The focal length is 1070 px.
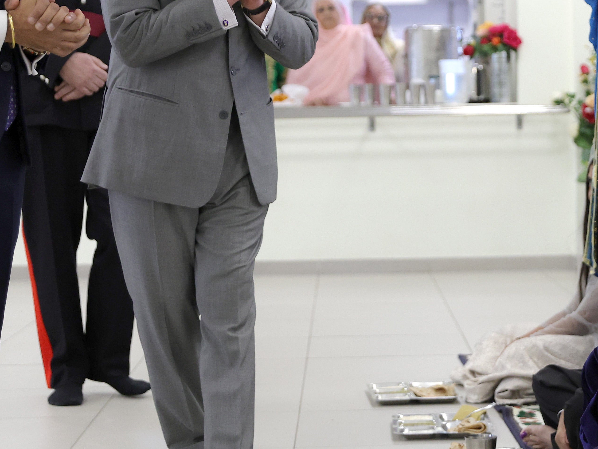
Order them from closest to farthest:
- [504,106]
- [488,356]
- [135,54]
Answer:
[135,54], [488,356], [504,106]

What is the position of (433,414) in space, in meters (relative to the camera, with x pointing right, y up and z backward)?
(0.38, -0.54, -3.00)

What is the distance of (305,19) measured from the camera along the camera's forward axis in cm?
244

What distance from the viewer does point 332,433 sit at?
291cm

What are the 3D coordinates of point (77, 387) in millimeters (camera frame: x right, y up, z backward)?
(-676, -502, -3380)

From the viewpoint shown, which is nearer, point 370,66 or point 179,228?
point 179,228

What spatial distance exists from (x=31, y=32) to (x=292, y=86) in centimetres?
413

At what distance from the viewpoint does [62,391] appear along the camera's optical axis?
3362 mm

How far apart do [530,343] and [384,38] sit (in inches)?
137

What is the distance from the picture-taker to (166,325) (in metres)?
2.43

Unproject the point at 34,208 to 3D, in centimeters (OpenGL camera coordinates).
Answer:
(-81, 5, -338)

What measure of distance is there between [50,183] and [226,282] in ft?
4.07

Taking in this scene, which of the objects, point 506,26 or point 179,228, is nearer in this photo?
point 179,228

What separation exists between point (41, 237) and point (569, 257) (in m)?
3.30

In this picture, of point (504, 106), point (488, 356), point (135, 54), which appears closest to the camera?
point (135, 54)

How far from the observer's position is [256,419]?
3.11 m

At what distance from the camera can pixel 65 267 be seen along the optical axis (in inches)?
134

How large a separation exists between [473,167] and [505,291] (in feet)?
3.11

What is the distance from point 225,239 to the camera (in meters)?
2.37

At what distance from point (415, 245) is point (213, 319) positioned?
11.9ft

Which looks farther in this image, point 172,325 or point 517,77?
point 517,77

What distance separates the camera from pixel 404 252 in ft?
19.4

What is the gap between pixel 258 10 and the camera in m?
2.27
